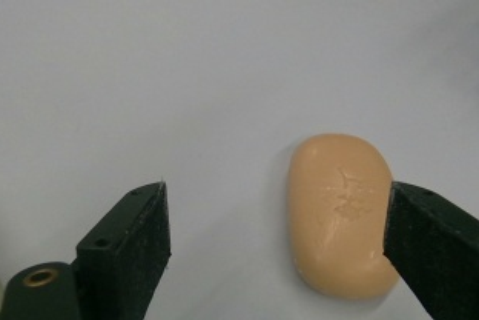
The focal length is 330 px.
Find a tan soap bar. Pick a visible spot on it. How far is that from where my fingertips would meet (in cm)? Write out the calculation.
Where the fingertips would meet: pixel (271, 207), depth ≈ 11.4 cm
Tan soap bar: pixel (341, 176), depth ≈ 16.6 cm
Forward = object depth - fingertip depth = 16.6 - 11.4 = 5.2 cm
Right of the fingertips ≈ 4.0 cm
Down from the fingertips ≈ -1.2 cm
Straight-line distance = √(forward² + right² + down²) = √(5.2² + 4.0² + (-1.2)²) = 6.7 cm
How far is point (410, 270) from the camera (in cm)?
8.7
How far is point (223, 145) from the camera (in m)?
0.207
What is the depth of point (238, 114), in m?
0.221
